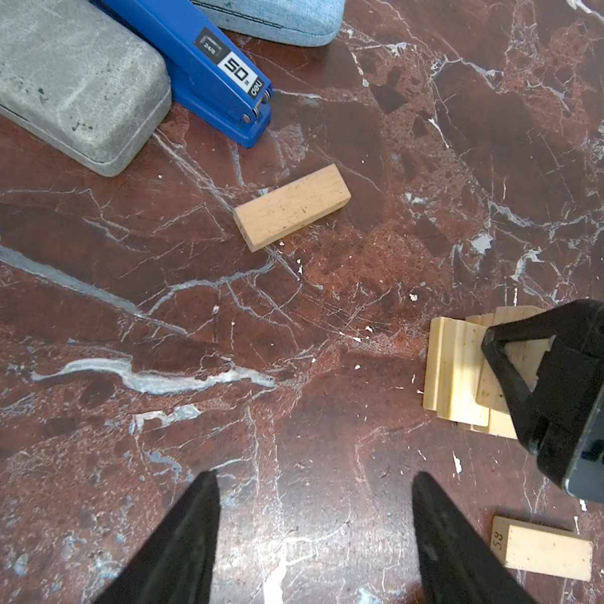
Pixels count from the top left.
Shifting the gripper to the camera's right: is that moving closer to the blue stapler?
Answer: no
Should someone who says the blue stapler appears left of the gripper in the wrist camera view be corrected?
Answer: no
